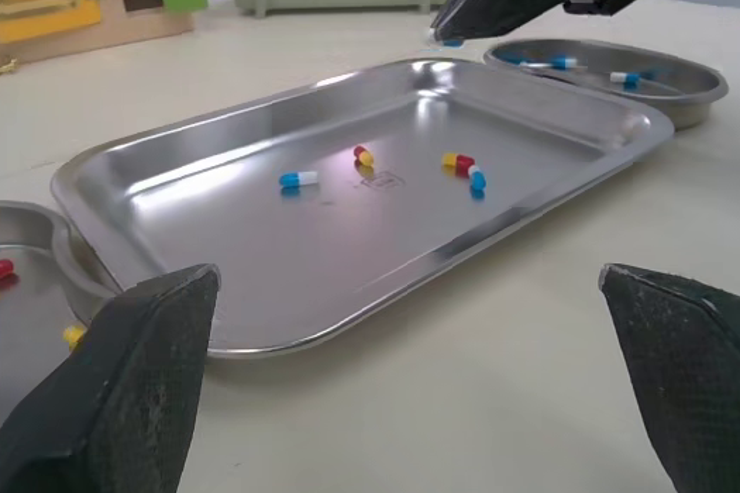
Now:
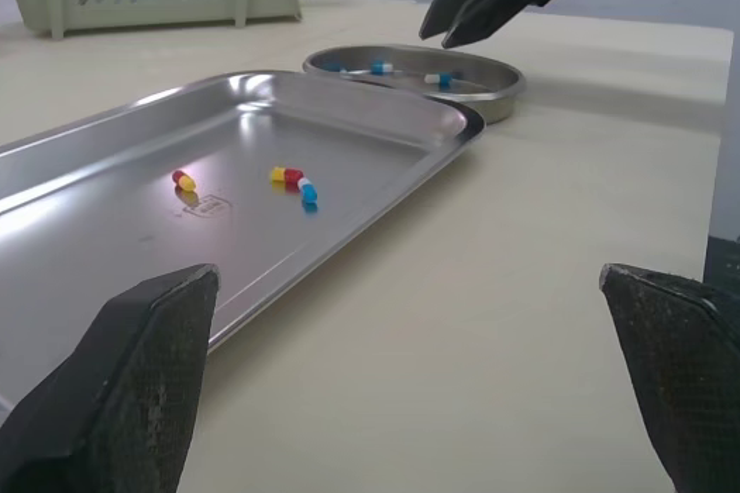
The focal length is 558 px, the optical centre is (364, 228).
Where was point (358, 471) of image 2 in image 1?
[500, 439]
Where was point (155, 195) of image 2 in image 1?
[337, 166]
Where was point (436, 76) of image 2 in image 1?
[622, 75]
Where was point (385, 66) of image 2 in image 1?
[568, 61]
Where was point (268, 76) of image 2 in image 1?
[449, 64]
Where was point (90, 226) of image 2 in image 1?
[281, 187]
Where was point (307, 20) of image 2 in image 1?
hidden
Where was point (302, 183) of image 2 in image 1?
[472, 170]
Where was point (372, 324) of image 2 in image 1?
[528, 312]
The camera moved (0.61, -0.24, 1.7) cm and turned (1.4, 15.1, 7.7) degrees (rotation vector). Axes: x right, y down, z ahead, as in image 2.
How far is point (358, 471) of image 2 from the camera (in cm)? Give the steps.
In image 1: (500, 439)
Lens distortion: small
Corrected for the turn = (500, 439) rotated by (-1.4, -15.1, -7.7) degrees = (378, 437)
Parallax in y = 437 - 471 = -34 px
Pixels from centre = 437 - 228 = 209 px
Depth = (focal length · move down - pixels from centre · move ahead) / parallax = (558 · (-0.24) - 209 · 1.7) / (-34) = (-133.92 - 355.3) / (-34) = -489.22 / (-34) = 14.4 cm
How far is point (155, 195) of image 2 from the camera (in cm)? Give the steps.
In image 1: (337, 166)
Lens distortion: small
Corrected for the turn = (337, 166) rotated by (-1.4, -15.1, -7.7) degrees = (177, 192)
Parallax in x = 177 - 155 = 22 px
Pixels from centre = 177 - 364 = -187 px
Depth = (focal length · move right - pixels from centre · move ahead) / parallax = (558 · 0.61 - (-187) · 1.7) / 22 = (340.38 - (-317.9)) / 22 = 658.28 / 22 = 29.9 cm
